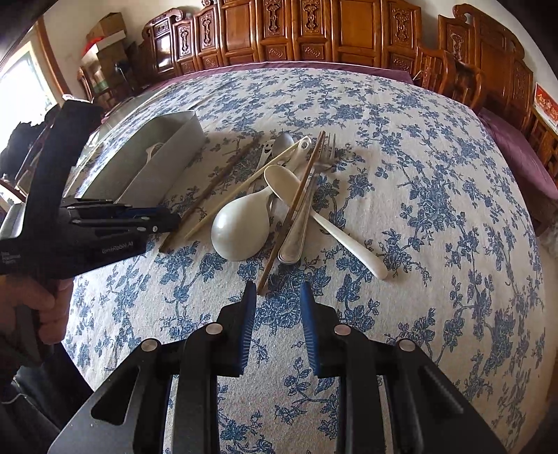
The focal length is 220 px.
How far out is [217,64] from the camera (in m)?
1.053

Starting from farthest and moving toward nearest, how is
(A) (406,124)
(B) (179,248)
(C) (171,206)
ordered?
(A) (406,124) → (C) (171,206) → (B) (179,248)

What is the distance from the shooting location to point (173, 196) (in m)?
0.248

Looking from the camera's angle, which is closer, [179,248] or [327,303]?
[327,303]

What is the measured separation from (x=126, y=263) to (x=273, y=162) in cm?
21.0

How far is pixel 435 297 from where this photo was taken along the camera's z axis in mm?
144

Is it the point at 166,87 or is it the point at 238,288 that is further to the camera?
the point at 166,87

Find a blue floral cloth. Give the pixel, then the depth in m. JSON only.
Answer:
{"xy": [436, 209], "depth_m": 0.189}

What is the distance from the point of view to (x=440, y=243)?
16.9cm

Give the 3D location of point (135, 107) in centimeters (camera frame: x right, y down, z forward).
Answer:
(-54.2, -49.0, 57.6)

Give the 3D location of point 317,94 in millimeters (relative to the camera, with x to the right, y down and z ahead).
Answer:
(80, -280, 356)

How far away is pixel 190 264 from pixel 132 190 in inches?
4.37

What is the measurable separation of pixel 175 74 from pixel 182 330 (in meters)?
1.810

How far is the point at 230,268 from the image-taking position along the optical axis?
7.35 inches

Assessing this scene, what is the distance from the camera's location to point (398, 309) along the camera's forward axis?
0.147 meters

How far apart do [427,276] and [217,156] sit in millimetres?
287

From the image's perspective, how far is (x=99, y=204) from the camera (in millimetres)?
149

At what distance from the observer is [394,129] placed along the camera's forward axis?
0.889ft
